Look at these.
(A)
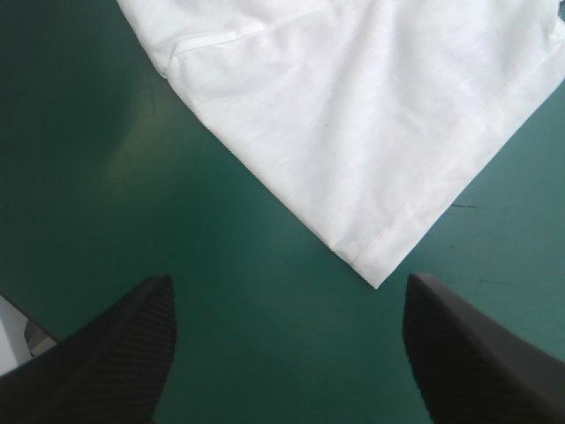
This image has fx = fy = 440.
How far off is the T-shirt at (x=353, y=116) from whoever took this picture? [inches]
11 inches
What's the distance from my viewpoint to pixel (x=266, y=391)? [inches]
11 inches
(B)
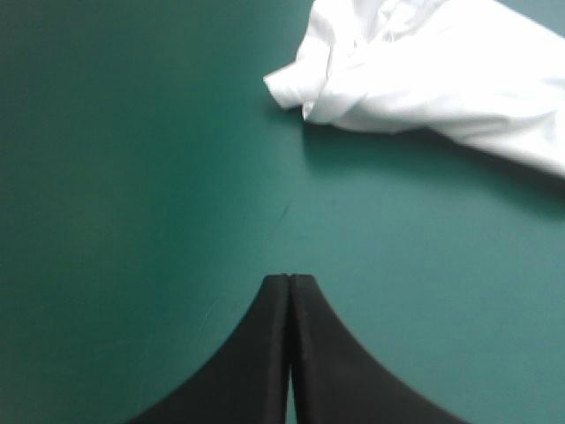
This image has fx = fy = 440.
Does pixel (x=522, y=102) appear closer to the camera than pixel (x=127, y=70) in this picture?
yes
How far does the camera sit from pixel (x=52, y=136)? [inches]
15 inches
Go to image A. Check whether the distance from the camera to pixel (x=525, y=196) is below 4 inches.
no
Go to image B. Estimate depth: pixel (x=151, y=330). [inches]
11 inches
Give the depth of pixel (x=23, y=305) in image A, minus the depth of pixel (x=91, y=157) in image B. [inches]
-2 inches
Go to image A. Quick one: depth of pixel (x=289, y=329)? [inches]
11 inches
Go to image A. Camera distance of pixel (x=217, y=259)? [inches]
11 inches
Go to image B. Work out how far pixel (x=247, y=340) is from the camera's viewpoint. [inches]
3 inches
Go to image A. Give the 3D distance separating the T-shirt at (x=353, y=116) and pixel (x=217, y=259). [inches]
5 inches
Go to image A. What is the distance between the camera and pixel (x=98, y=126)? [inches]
12 inches
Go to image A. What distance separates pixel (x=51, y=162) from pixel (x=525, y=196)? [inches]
12 inches
